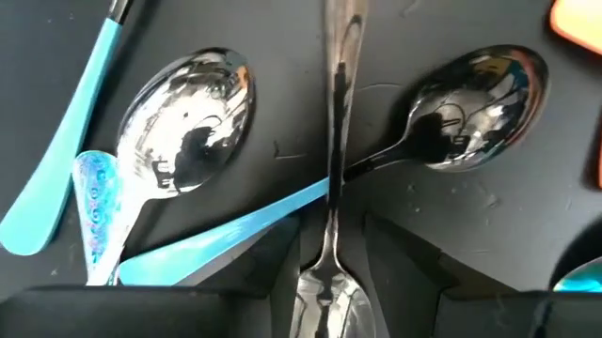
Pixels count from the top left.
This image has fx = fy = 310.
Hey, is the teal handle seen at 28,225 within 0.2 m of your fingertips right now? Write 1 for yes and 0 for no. 1
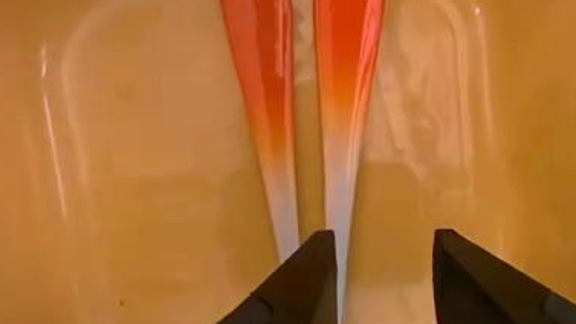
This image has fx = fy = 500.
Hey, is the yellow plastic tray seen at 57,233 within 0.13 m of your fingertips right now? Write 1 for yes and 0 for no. 1
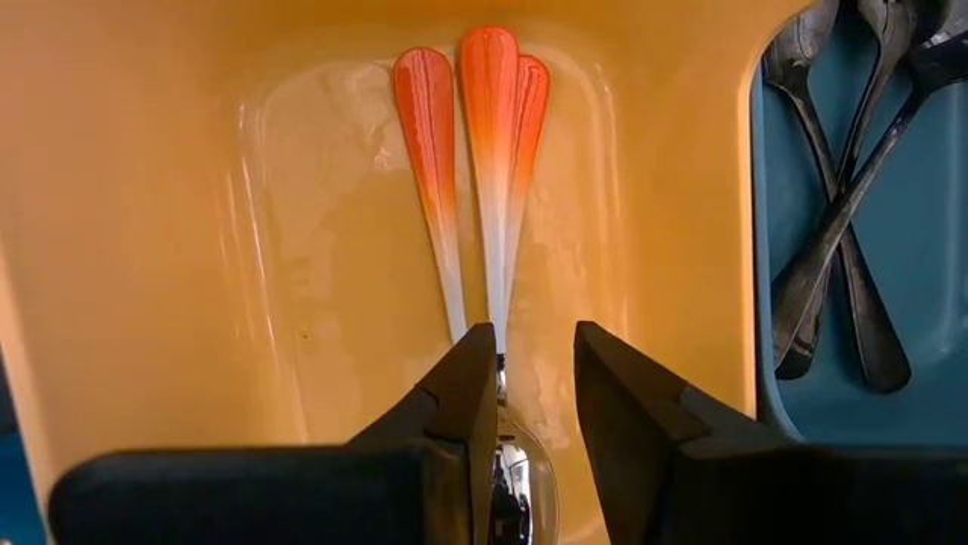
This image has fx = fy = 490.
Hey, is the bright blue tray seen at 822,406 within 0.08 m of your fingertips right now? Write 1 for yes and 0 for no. 0
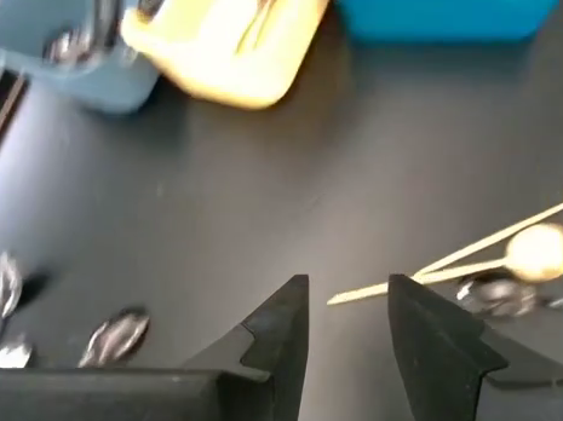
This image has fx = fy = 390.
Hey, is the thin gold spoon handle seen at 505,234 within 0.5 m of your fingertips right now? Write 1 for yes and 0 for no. 1
